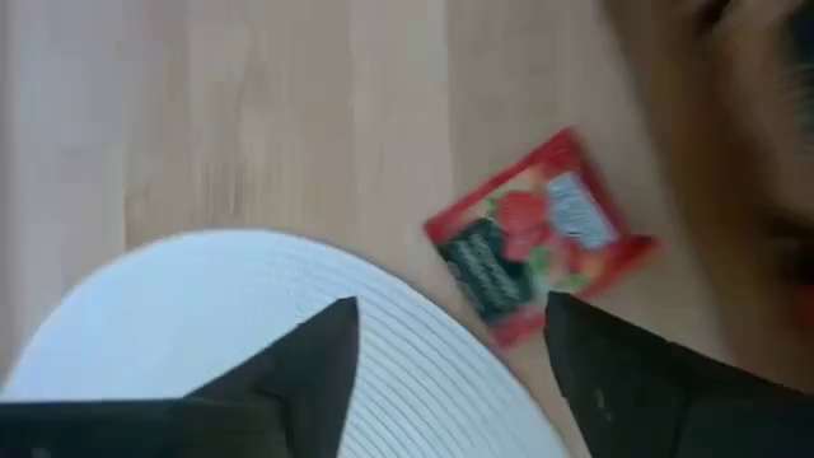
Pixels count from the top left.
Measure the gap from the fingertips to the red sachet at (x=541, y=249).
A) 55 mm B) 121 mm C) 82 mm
C) 82 mm
